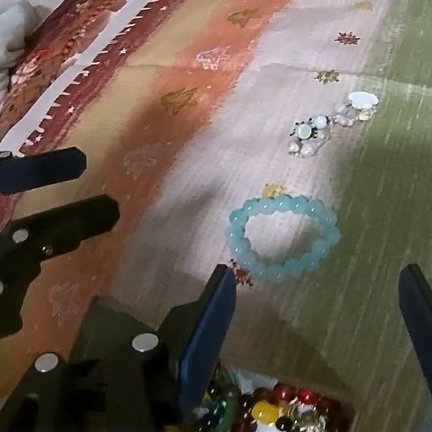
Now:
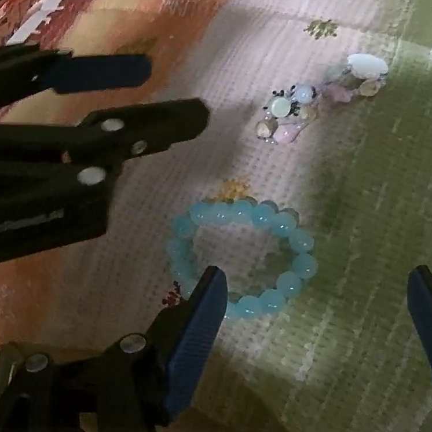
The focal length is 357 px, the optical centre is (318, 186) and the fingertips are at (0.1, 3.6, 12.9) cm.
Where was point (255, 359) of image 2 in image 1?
[299, 306]
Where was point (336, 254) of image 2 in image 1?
[353, 226]
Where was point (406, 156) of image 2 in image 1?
[396, 158]
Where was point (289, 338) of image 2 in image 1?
[324, 287]
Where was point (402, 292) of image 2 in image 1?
[403, 247]
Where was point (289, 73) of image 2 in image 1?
[307, 109]
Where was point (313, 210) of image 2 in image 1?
[334, 198]
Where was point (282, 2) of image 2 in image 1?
[296, 58]
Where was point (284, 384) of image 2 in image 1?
[322, 323]
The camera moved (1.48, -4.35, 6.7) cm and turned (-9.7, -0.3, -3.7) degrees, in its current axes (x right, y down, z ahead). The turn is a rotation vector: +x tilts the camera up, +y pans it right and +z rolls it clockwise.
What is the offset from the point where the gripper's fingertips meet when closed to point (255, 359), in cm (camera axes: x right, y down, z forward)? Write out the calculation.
Same point in image 1: (299, 306)
Lens distortion: too large to triangulate
Estimated depth: about 14.9 cm
Right of the camera: about -3.0 cm
Down from the camera: about 8.0 cm
From the fingertips = (right, down, depth) - fingertips = (-3.0, 8.0, 14.9) - (0.1, 3.6, 12.9) = (-3.1, 4.4, 2.0) cm
Between the fingers? no
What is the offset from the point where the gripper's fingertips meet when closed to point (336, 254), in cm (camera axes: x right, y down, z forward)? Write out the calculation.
Same point in image 1: (353, 226)
Lens distortion: small
Corrected for the turn = (353, 226) rotated by (9.7, 0.3, 3.7) degrees = (354, 168)
Shift in y = 168 - 254 = -86 px
Pixels from centre = 168 - 186 = -18 px
Depth = (focal length * move down - pixels from centre * move ahead) / shift = (357 * (-4.35) - (-18) * 6.7) / (-86) = (-1552.95 - (-120.6)) / (-86) = -1432.35 / (-86) = 16.7 cm
Right of the camera = (x - centre x) * depth / focal length = (336 - 318) * 16.7 / 357 = 0.8 cm
Down from the camera = (y - centre y) * depth / focal length = (254 - 186) * 16.7 / 357 = 3.2 cm
From the fingertips = (right, down, depth) - fingertips = (0.8, 3.2, 16.7) - (0.1, 3.6, 12.9) = (0.7, -0.4, 3.8) cm
Between the fingers? no
